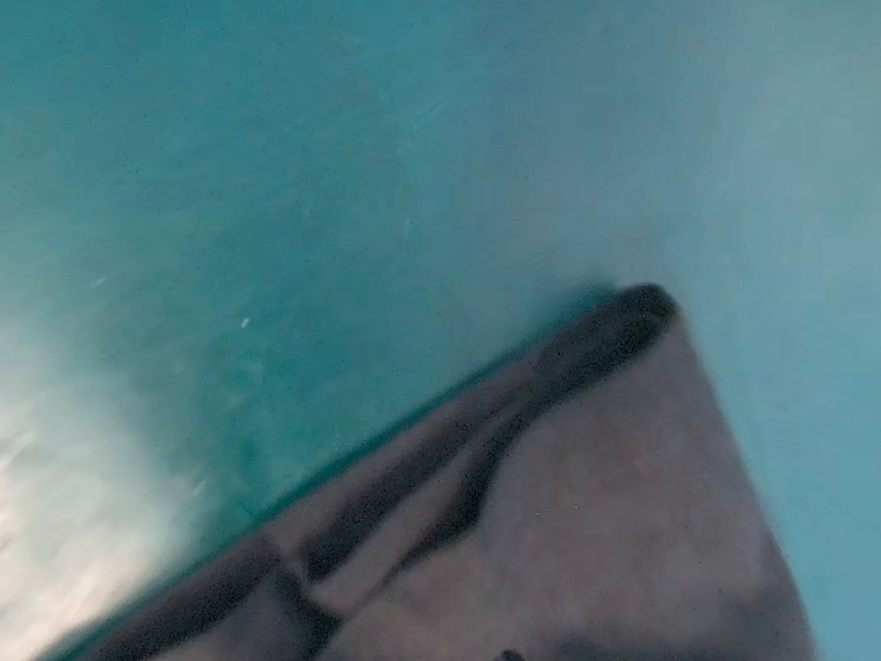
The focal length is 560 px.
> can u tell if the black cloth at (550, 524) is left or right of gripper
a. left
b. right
b
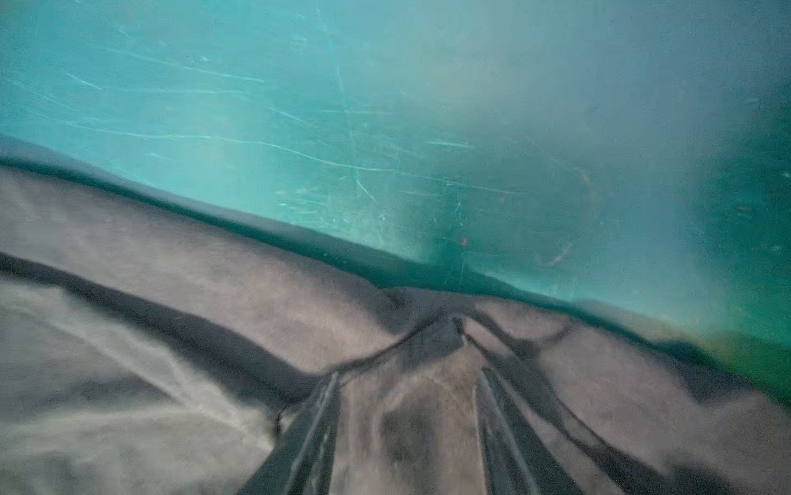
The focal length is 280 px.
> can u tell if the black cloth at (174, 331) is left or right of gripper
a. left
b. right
a
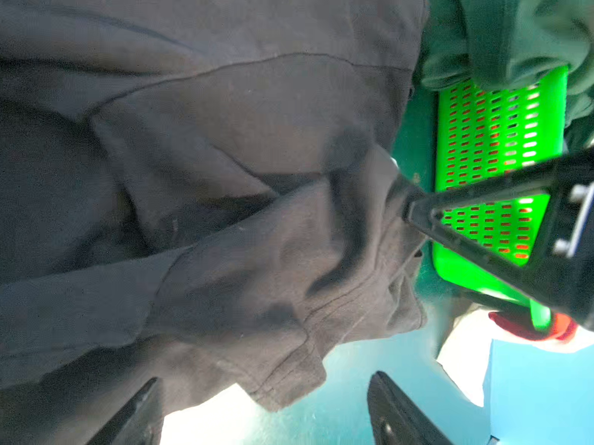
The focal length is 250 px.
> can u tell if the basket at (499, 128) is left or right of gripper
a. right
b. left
a
